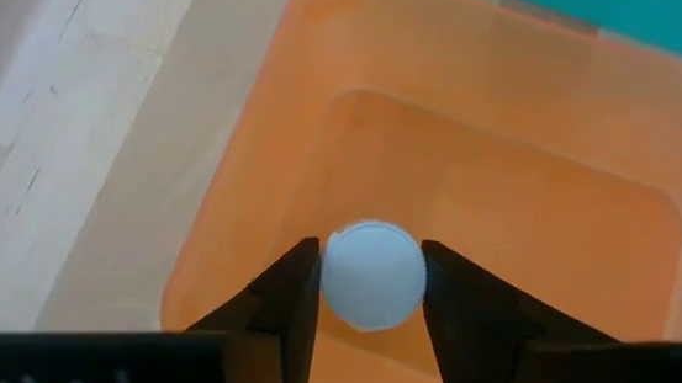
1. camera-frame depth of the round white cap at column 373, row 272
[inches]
3.9 in.
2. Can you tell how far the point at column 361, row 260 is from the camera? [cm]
9.9 cm.
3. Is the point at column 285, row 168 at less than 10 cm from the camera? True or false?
False.
